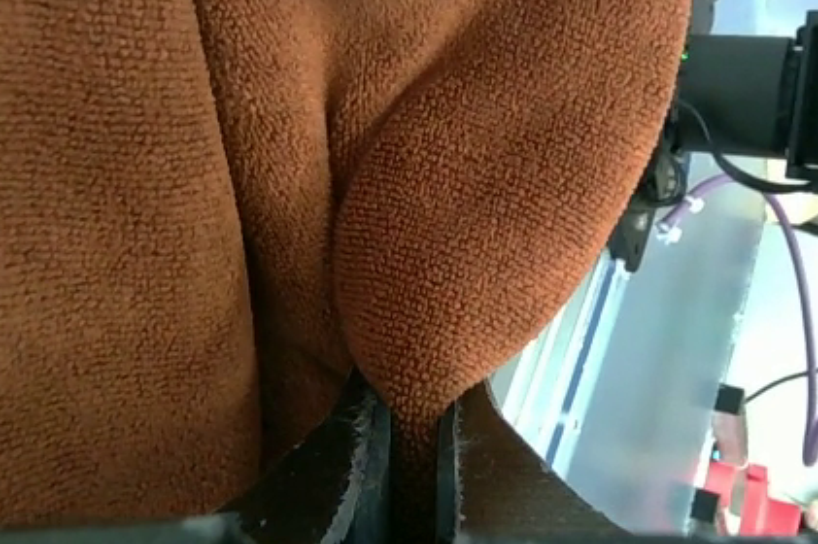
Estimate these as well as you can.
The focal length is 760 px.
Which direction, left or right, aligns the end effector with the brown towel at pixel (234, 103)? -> Left.
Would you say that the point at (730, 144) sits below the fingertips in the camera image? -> No.
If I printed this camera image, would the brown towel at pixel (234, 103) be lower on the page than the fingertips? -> No.
